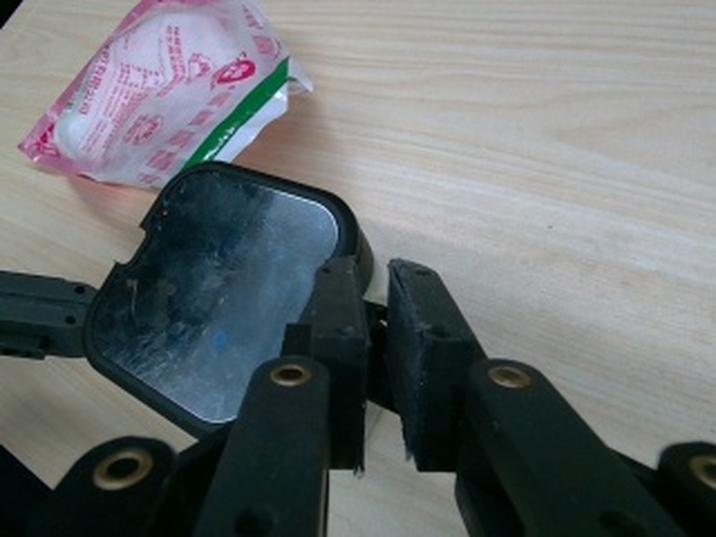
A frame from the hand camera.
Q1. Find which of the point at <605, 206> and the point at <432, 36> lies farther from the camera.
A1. The point at <432, 36>.

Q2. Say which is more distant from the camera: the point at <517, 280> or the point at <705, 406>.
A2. The point at <517, 280>.

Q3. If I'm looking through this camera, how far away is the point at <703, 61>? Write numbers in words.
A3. Eight inches.

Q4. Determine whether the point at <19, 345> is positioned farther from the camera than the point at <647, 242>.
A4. No.

